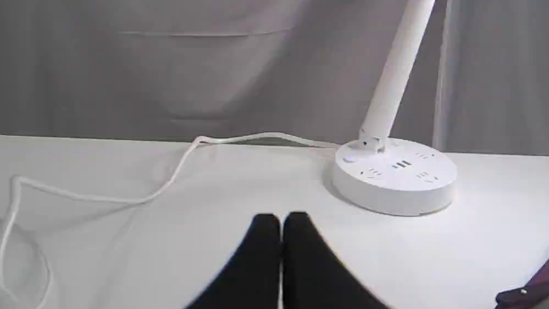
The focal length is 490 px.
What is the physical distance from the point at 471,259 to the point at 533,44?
1.006 metres

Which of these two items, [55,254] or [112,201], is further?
[112,201]

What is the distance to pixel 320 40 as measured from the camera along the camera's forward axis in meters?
1.380

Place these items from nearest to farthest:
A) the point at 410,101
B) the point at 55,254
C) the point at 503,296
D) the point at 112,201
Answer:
1. the point at 503,296
2. the point at 55,254
3. the point at 112,201
4. the point at 410,101

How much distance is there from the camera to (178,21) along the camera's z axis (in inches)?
55.50

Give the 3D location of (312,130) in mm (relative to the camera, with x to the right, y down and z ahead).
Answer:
(115, -73, 1474)

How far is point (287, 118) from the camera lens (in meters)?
1.474

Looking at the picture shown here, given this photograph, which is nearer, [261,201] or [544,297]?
[544,297]

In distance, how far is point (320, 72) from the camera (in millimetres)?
1413

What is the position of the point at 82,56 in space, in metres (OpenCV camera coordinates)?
(-0.571, -0.292, 1.465)

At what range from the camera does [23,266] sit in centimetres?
45.2

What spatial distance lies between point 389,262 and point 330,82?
0.996 m

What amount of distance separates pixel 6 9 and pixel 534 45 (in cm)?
145.2

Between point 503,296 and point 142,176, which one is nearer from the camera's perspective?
point 503,296

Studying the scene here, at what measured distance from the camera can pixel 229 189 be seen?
589mm

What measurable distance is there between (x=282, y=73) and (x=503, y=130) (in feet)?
2.066

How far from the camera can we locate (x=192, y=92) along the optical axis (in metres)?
1.482

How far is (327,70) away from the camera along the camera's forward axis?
4.616 feet

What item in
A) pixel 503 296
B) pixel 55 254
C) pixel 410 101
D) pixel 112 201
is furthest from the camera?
pixel 410 101

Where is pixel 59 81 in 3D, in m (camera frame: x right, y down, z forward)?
(-0.649, -0.222, 1.494)

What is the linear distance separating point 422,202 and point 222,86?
1010mm

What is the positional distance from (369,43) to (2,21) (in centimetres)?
105.3

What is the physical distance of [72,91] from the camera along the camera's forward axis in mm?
1504
